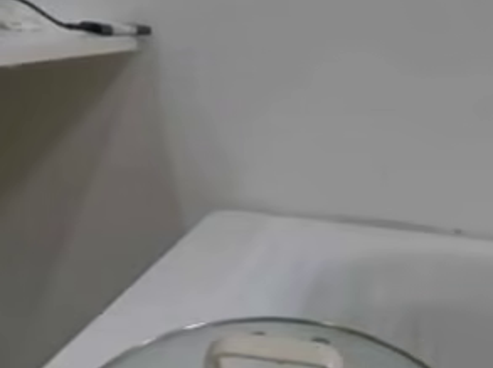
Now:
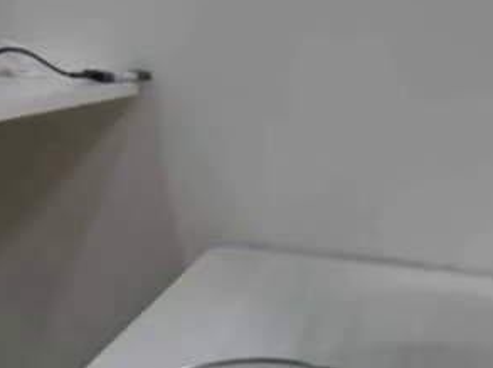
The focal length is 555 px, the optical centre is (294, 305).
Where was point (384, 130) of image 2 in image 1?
[392, 88]
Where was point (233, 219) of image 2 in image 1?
[235, 181]
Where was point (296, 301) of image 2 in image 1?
[302, 263]
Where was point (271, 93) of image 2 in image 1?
[276, 48]
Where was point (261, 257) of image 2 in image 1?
[264, 221]
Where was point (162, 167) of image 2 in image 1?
[162, 127]
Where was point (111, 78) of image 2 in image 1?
[110, 31]
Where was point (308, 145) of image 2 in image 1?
[314, 104]
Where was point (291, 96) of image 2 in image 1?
[297, 52]
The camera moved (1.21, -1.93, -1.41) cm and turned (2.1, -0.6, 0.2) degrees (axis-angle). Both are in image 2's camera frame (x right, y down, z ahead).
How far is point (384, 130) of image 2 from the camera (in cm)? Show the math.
In image 1: (392, 88)
Lens distortion: small
Without the rotation = (392, 88) rotated by (-2.1, 0.6, -0.2) degrees = (396, 110)
Shift in y = 110 − 130 = -20 px
Pixels from centre = 110 − 305 = -195 px
Depth = (focal length × move down − pixels from centre × move ahead) / shift = (555 × (-1.93) − (-195) × (-1.41)) / (-20) = (-1071.15 − 274.95) / (-20) = -1346.1 / (-20) = 67.3 cm
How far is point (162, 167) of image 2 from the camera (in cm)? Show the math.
In image 1: (162, 127)
Lens distortion: small
Without the rotation = (162, 127) rotated by (-2.1, 0.6, -0.2) degrees = (169, 150)
Shift in y = 150 − 167 = -17 px
Pixels from centre = 150 − 305 = -155 px
Depth = (focal length × move down − pixels from centre × move ahead) / shift = (555 × (-1.93) − (-155) × (-1.41)) / (-17) = (-1071.15 − 218.55) / (-17) = -1289.7 / (-17) = 75.9 cm
